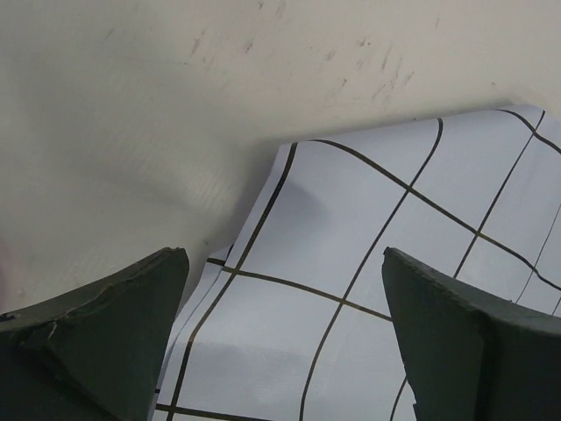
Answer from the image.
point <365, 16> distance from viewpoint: 0.196 meters
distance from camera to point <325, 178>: 0.203 meters
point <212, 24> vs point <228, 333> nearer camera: Point <212, 24>
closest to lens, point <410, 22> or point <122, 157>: Point <122, 157>
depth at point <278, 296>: 0.201 meters
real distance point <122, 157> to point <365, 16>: 0.155 meters
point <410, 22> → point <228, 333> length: 0.216 meters
